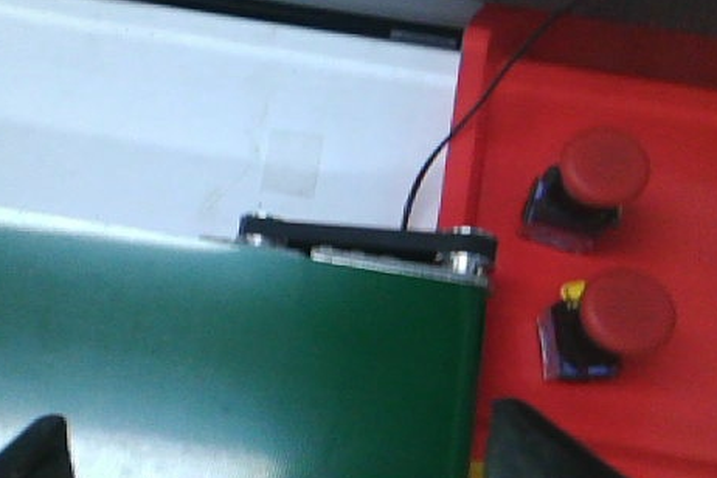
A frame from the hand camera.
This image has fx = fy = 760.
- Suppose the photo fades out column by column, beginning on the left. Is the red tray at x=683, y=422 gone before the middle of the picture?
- no
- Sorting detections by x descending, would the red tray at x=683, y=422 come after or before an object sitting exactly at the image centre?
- before
